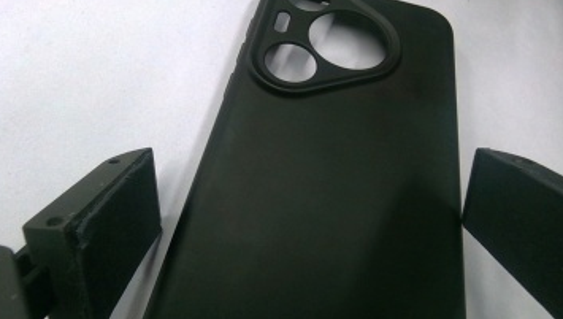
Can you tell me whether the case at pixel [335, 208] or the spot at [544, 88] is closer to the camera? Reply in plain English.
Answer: Looking at the case at pixel [335, 208] and the spot at [544, 88], what sits nearer the lens is the case at pixel [335, 208].
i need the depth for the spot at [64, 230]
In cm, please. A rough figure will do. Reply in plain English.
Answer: The spot at [64, 230] appears at a camera distance of 6 cm.
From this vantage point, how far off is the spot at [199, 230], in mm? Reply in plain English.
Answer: The spot at [199, 230] has a depth from the camera of 88 mm.
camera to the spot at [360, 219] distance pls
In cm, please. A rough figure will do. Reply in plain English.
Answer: The range from the camera to the spot at [360, 219] is 9 cm.
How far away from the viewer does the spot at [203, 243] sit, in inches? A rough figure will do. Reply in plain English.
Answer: In this image, the depth of the spot at [203, 243] is roughly 3 in.
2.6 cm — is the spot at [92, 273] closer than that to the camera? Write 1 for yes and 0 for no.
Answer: 0
